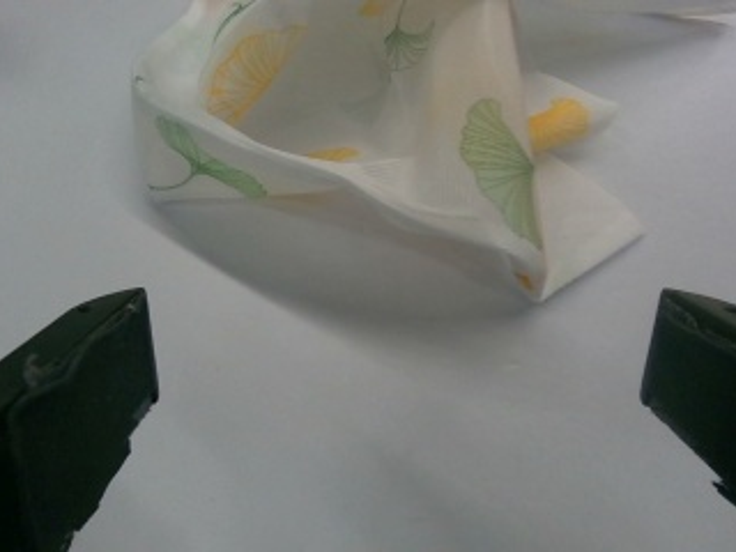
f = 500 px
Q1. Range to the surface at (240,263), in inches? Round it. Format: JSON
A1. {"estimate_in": 8}

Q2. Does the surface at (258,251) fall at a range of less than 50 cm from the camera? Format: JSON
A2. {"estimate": true}

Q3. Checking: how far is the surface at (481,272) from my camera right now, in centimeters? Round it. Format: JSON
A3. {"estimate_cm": 20}

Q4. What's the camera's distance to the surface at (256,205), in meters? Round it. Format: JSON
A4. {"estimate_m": 0.23}

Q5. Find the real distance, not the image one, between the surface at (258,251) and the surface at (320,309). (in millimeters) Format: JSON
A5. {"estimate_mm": 41}

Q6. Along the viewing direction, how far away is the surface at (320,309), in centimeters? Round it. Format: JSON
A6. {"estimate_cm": 19}

